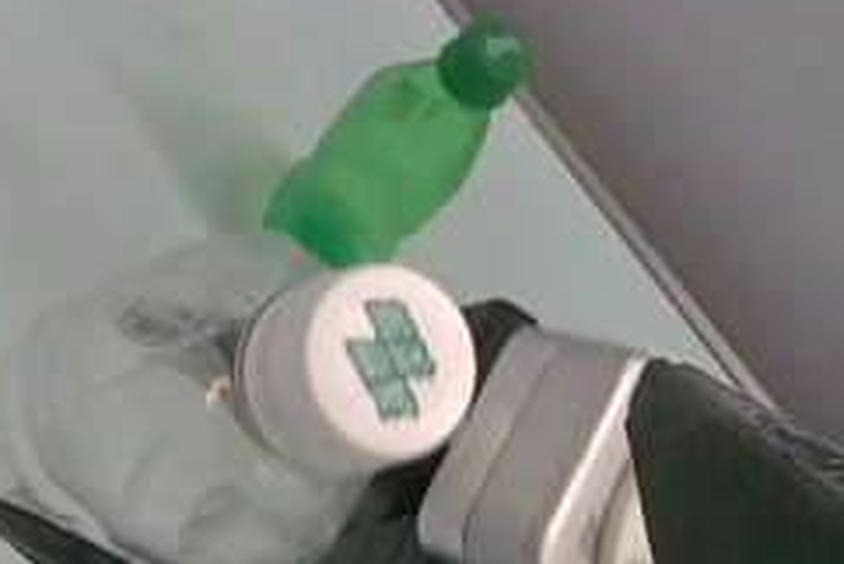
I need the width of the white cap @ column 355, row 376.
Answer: The white cap @ column 355, row 376 is roughly 3.6 centimetres across.
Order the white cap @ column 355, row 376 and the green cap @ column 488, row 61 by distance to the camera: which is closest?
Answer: When the white cap @ column 355, row 376 and the green cap @ column 488, row 61 are compared by distance to the camera, the closer is the white cap.
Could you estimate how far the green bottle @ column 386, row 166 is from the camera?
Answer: The estimated depth of the green bottle @ column 386, row 166 from the camera is 56.7 centimetres.
